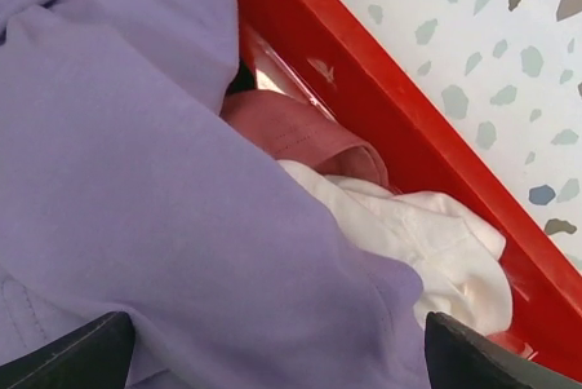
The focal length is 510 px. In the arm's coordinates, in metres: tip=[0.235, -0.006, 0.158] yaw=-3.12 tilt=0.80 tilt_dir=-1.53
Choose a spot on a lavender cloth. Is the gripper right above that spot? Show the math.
Lavender cloth: at (81, 189)
Where the gripper would land: (277, 320)
Gap right in the picture: about -0.063 m
Gap up in the picture: about 0.041 m
Picture right, in the arm's axes = (cos(yaw), sin(yaw)) = (cos(-3.12), sin(-3.12)) = (-1.000, -0.022)
Picture up, in the arm's axes = (-sin(yaw), cos(yaw)) = (0.022, -1.000)
Move = gap right * picture right + gap up * picture up = -0.063 * (-1.000, -0.022) + 0.041 * (0.022, -1.000) = (0.064, -0.040) m
Goal = tip + move = (0.235, -0.006) + (0.064, -0.040) = (0.299, -0.046) m
Length of the move = sqrt(0.064^2 + (-0.040)^2) = 0.075 m
Lined up (within 0.02 m)? 0.075 >= 0.02, so no
